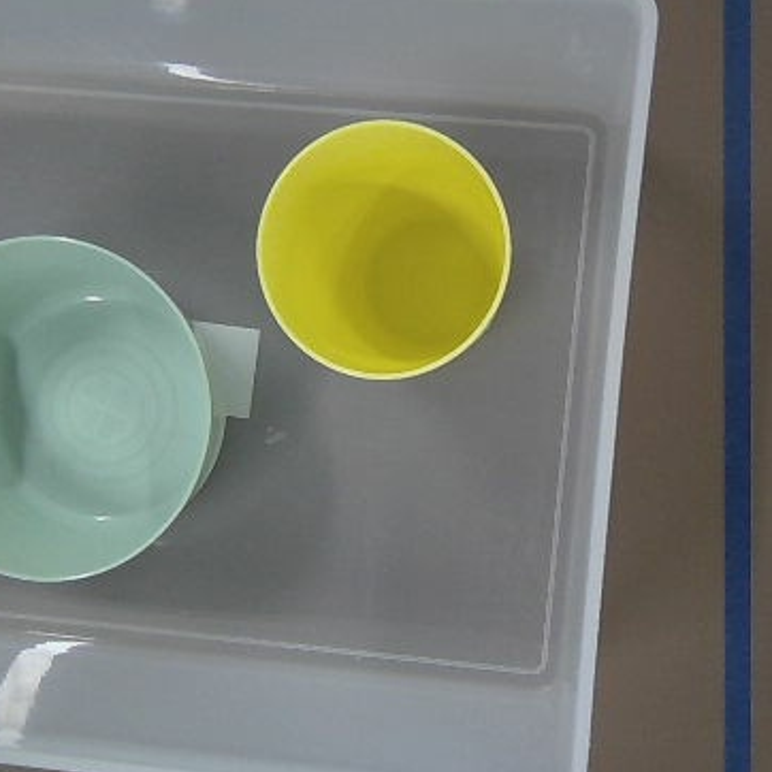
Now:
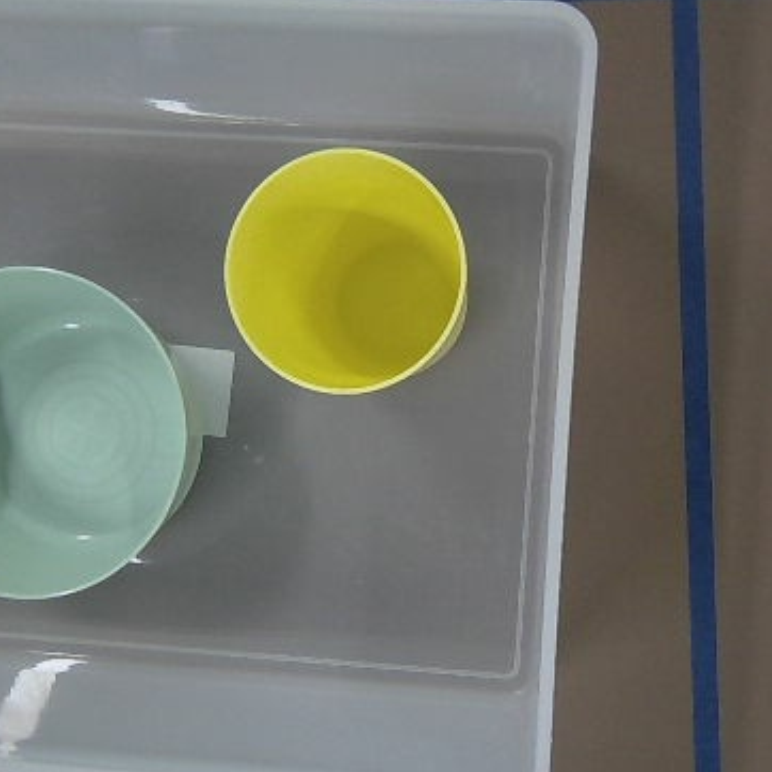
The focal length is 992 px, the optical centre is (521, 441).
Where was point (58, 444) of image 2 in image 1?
[76, 421]
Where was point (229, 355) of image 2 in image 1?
[254, 334]
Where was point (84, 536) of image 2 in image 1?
[101, 517]
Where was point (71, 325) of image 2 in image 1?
[92, 298]
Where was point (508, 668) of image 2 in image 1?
[536, 663]
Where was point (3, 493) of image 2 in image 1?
[17, 471]
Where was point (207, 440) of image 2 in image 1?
[230, 421]
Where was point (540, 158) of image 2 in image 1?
[582, 136]
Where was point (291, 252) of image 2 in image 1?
[323, 229]
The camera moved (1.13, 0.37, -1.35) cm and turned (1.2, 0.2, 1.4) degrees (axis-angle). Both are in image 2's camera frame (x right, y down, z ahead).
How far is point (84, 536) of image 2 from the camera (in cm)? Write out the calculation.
Match in image 1: (101, 517)
Lens distortion: small
Without the rotation = (101, 517) rotated by (-1.2, -0.2, -1.4) degrees = (98, 548)
Disparity in x = 98 - 84 = 14 px
Pixels from centre = 98 - 521 = -423 px
Depth = (focal length * move right - pixels from centre * move ahead) / disparity = (992 * 1.13 - (-423) * (-1.35)) / 14 = (1120.96 - 571.05) / 14 = 549.91 / 14 = 39.3 cm
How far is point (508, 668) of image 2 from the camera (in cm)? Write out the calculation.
Match in image 1: (536, 663)
Lens distortion: small
Without the rotation = (536, 663) rotated by (-1.2, -0.2, -1.4) degrees = (538, 685)
Disparity in x = 538 - 508 = 30 px
Pixels from centre = 538 - 521 = 17 px
Depth = (focal length * move right - pixels from centre * move ahead) / disparity = (992 * 1.13 - 17 * (-1.35)) / 30 = (1120.96 - (-22.95)) / 30 = 1143.91 / 30 = 38.1 cm
